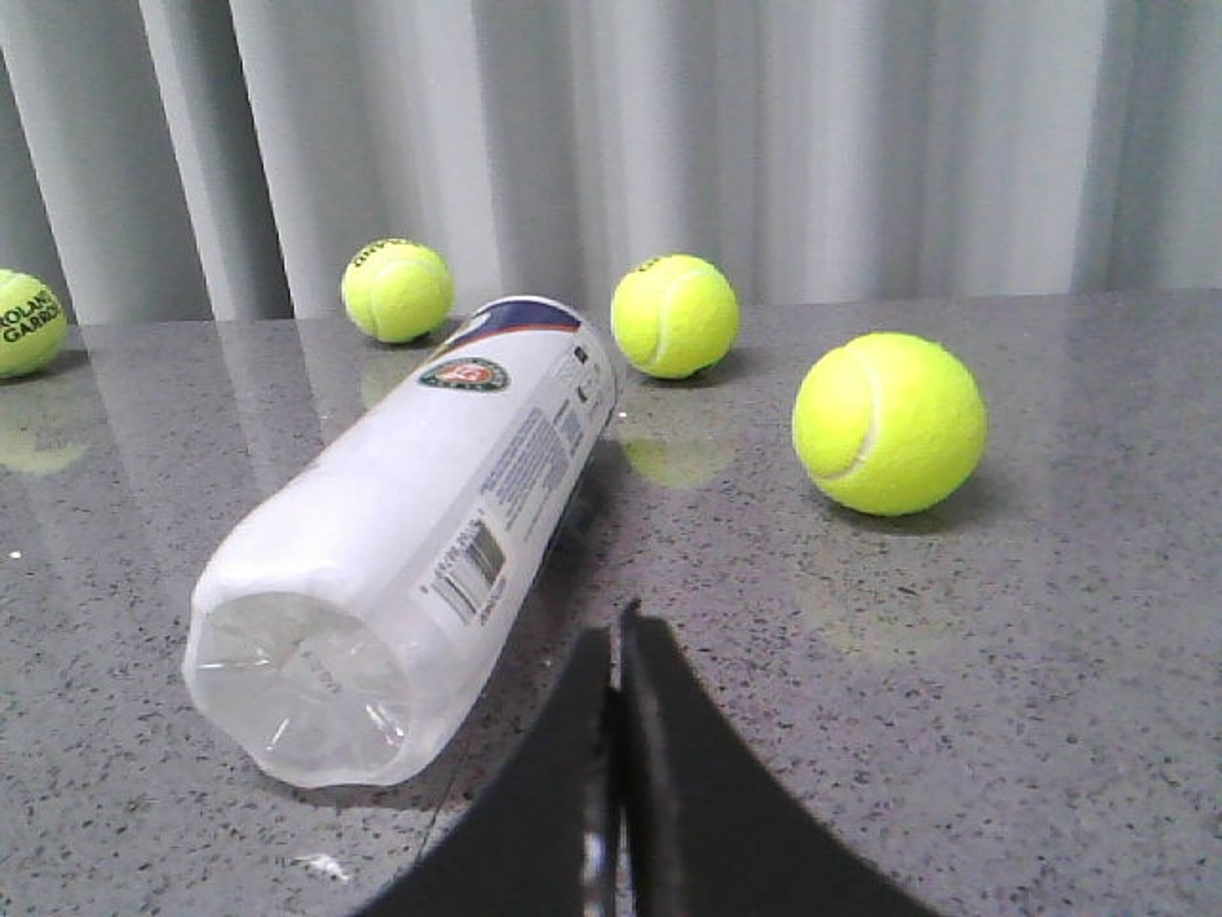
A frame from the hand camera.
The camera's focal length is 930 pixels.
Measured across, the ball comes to 6.7 centimeters.
